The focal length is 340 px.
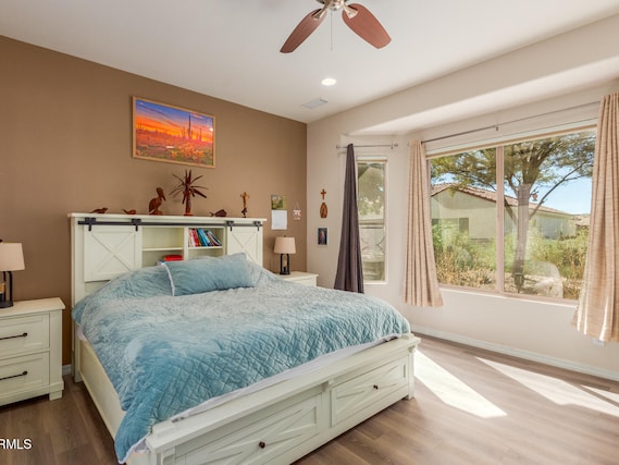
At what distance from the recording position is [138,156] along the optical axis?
11.1 ft

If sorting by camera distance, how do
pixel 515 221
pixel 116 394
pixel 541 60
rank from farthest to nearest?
pixel 515 221, pixel 541 60, pixel 116 394

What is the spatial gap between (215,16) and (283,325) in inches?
87.5

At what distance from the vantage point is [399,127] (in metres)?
4.19

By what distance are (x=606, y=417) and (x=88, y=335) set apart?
11.6 ft

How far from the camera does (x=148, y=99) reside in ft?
11.3

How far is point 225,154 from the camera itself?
4081mm

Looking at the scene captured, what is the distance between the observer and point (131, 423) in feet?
4.49

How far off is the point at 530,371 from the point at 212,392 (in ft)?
9.63

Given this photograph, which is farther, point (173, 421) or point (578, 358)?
point (578, 358)

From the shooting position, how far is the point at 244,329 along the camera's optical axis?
6.04ft

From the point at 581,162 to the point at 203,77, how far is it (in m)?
3.74

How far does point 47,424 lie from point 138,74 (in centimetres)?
306

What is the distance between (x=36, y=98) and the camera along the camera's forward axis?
2.85 meters

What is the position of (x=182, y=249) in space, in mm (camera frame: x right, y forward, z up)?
(-1334, 3550, -182)

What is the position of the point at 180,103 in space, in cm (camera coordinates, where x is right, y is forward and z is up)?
(-141, 368, 139)

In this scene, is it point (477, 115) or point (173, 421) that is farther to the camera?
point (477, 115)

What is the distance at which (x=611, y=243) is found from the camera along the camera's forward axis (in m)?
2.79

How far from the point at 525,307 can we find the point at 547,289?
28cm

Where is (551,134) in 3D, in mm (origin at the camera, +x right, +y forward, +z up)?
(2329, 3354, 946)

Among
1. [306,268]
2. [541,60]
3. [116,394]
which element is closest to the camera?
[116,394]

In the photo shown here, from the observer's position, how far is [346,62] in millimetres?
3164
